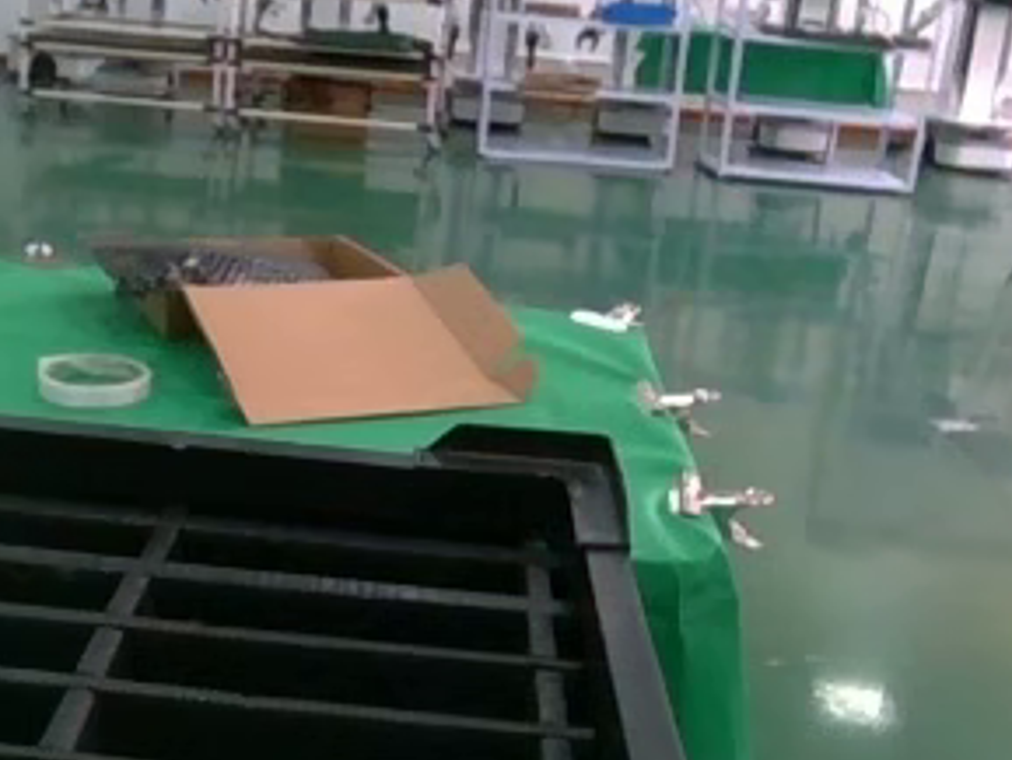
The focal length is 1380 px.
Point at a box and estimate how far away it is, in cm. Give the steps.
Location: (365, 344)
Edge pixels: (159, 330), (516, 330)
Span in the image = 516 - 159 = 357 px
True span: about 27.5 cm
Depth = focal length * true span / span in the image = 1380 * 27.5 / 357 = 106.3 cm
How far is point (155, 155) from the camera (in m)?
5.465
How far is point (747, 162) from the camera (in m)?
5.842
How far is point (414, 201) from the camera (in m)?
5.062
